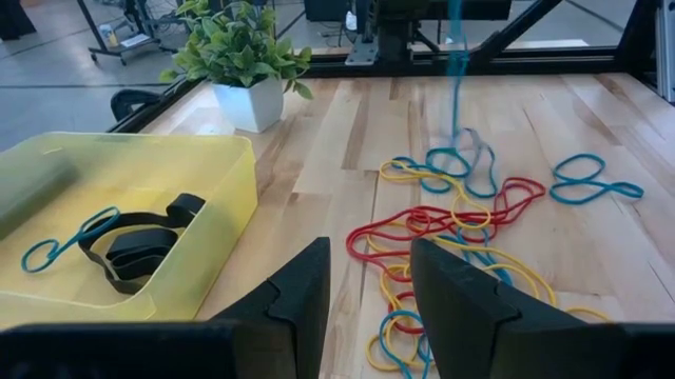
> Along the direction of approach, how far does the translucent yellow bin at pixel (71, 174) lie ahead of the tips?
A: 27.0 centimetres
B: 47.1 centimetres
A
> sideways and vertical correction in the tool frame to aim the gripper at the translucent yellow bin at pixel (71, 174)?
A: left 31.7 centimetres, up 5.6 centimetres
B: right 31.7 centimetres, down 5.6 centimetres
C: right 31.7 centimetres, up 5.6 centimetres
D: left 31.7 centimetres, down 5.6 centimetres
D
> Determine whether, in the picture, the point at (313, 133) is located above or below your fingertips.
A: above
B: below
A
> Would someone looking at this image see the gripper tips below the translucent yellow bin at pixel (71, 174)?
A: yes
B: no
A
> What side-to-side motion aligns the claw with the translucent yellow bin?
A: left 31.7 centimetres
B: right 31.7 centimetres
A
